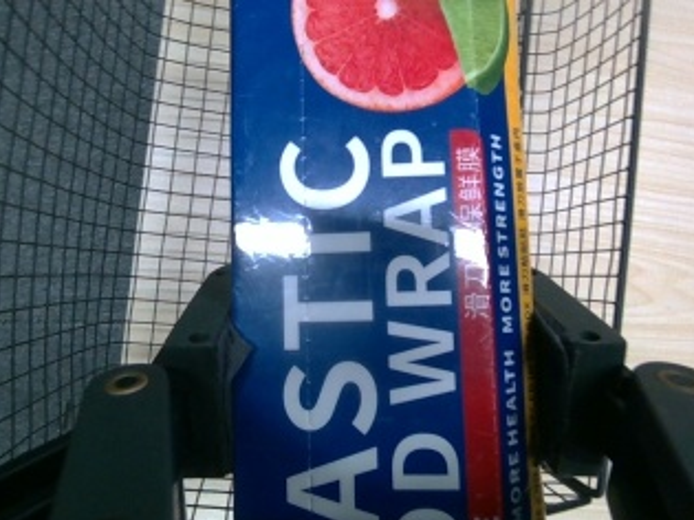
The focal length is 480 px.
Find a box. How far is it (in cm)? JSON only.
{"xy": [384, 274], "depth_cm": 7.9}
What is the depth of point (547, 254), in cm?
33.9
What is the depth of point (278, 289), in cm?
7.9
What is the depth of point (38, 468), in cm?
6.6
